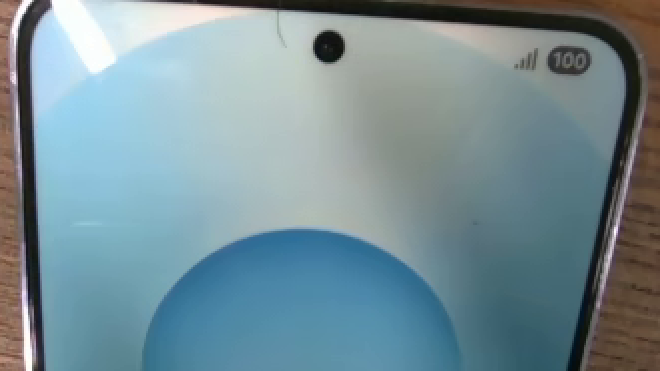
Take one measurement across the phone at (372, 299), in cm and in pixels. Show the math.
Actual size ≈ 7.3 cm
Opposite edges: (25, 299), (598, 299)
Apparent size = 598 − 25 = 573 px
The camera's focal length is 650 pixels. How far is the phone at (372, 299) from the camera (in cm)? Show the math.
Distance = focal length × actual size ÷ apparent size = 650 × 7.3 ÷ 573 = 8.3 cm
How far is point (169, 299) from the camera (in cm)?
8.0
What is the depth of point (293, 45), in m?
0.073
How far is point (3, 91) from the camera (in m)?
0.081
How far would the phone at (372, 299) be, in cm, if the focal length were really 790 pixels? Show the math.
Distance = focal length × actual size ÷ apparent size = 790 × 7.3 ÷ 573 = 10.1 cm
